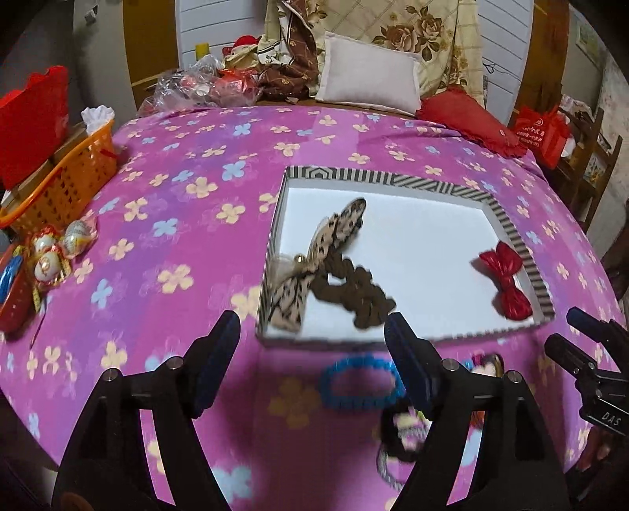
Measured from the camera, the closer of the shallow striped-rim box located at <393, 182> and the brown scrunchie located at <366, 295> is the brown scrunchie.
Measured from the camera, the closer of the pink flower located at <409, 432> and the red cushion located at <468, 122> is the pink flower.
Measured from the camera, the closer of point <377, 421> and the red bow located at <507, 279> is point <377, 421>.
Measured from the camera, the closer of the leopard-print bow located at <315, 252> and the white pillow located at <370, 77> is the leopard-print bow.
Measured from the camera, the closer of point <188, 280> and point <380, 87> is point <188, 280>.
